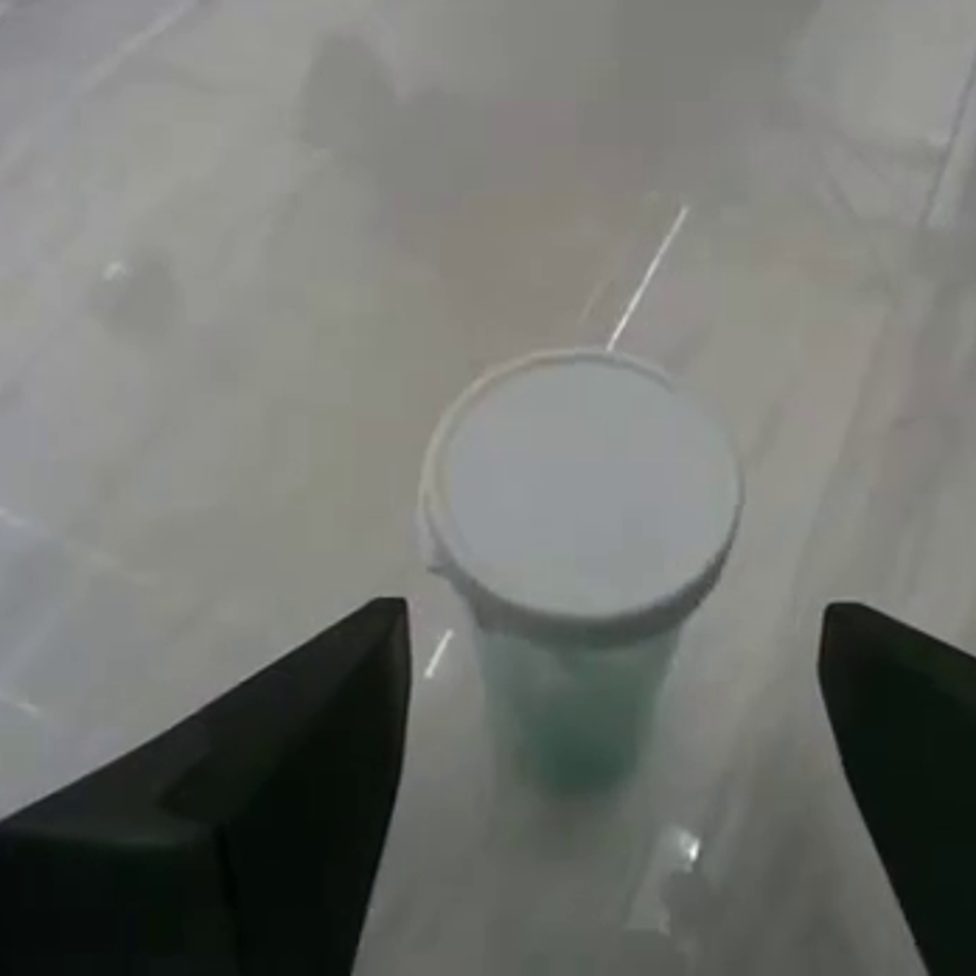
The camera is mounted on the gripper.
Aligning the fingers with the bottle at 576,573, as seen in the wrist camera, takes a vertical move of 23 mm up.
The lateral offset of the bottle at 576,573 from the gripper fingertips is 7 mm to the left.
